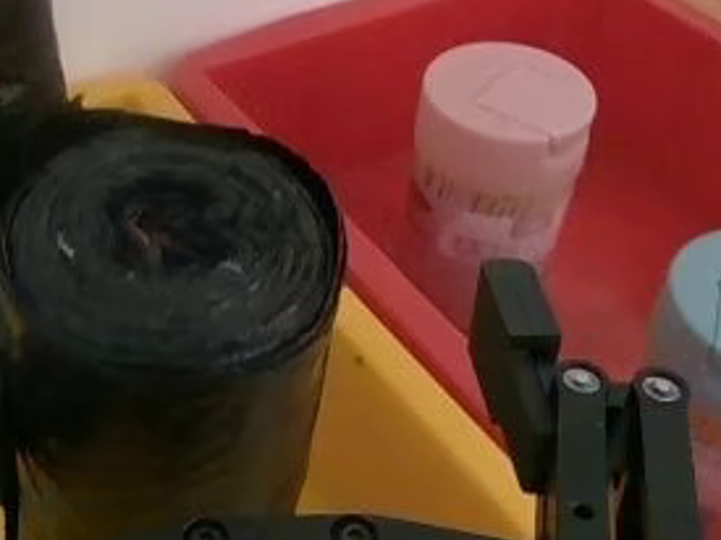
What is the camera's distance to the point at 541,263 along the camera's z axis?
344 mm

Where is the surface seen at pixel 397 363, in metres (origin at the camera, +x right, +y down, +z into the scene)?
(0.008, 0.022, 0.249)

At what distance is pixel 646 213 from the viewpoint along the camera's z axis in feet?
1.34

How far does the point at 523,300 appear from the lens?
0.17 m

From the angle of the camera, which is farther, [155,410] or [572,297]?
[572,297]

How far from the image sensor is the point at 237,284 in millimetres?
145

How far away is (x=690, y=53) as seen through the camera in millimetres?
383

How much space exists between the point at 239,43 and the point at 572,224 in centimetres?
14.8

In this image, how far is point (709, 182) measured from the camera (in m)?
0.39

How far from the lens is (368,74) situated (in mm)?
374

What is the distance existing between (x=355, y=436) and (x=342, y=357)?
2.1 cm

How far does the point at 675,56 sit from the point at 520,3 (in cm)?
6.1

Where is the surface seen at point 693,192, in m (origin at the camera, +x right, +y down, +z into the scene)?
(0.121, -0.029, 0.398)

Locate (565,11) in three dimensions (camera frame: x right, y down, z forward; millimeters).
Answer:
(81, -104, 420)

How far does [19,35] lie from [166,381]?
94 mm

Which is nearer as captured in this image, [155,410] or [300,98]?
[155,410]

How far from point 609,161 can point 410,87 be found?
0.295ft

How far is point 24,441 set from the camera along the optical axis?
15.1 centimetres

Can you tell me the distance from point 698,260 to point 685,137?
145 millimetres

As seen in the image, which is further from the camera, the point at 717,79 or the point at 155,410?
the point at 717,79

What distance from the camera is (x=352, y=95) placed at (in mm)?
374
